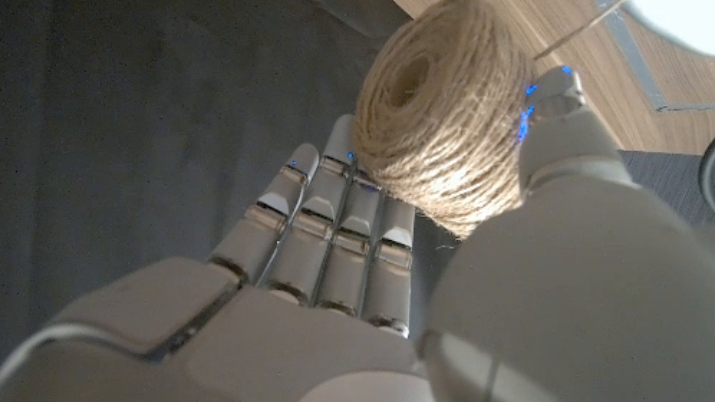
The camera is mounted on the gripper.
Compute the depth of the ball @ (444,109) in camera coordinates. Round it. 10 cm.
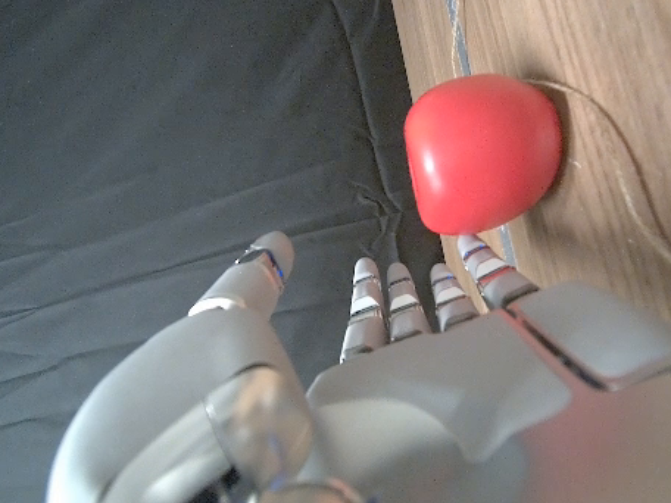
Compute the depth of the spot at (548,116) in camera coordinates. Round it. 14 cm.
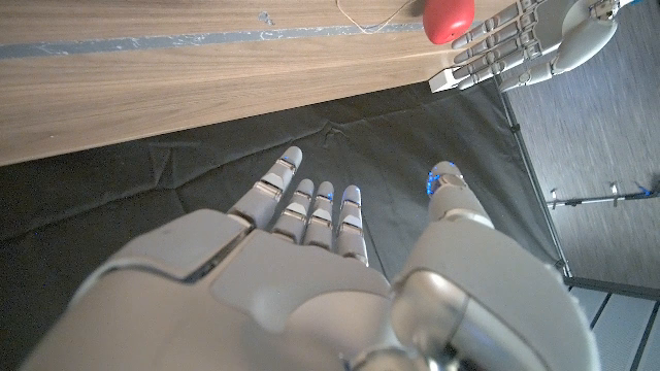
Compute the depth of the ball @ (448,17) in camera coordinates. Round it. 34 cm.
